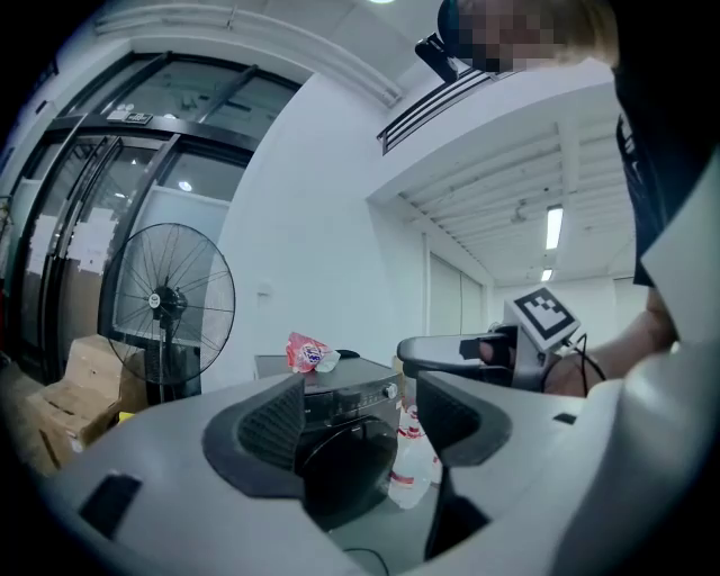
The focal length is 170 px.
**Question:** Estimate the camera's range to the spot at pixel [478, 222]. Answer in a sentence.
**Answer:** The spot at pixel [478, 222] sits 2.21 meters from the camera.

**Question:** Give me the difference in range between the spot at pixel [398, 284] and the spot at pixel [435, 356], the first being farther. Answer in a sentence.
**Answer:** The spot at pixel [398, 284] sits deeper in the scene than the spot at pixel [435, 356], by 1.80 meters.

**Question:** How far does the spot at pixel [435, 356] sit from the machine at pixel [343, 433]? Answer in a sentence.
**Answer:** The segment joining the machine at pixel [343, 433] and the spot at pixel [435, 356] has a length of 0.55 meters.

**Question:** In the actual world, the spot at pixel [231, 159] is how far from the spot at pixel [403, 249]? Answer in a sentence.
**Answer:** distance from the spot at pixel [231, 159] to the spot at pixel [403, 249] is roughly 2.21 meters

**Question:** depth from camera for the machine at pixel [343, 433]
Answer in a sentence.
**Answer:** From the lens, the machine at pixel [343, 433] is about 0.47 meters away.

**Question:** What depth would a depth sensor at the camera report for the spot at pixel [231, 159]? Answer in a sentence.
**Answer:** The spot at pixel [231, 159] is at a depth of 1.23 meters.

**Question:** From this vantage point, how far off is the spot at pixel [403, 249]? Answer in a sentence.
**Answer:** From where the picture was taken, the spot at pixel [403, 249] is about 2.07 meters away.

